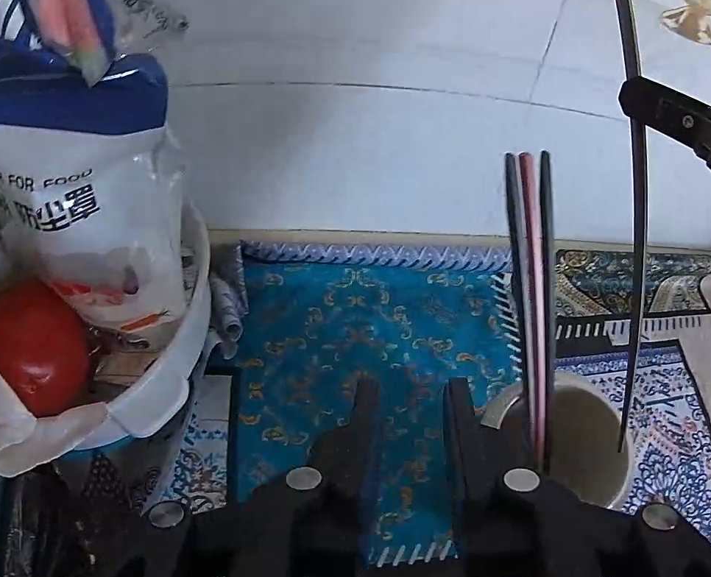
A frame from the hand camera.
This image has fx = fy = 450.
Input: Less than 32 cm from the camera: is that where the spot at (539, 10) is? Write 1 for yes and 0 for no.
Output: 1
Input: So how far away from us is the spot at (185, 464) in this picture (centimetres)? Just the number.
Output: 28.3
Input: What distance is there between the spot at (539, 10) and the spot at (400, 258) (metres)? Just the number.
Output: 0.206
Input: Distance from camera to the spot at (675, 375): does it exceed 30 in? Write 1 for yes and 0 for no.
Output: 0
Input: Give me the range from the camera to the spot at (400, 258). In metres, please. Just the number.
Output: 0.346
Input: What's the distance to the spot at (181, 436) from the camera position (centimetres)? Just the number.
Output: 25.8
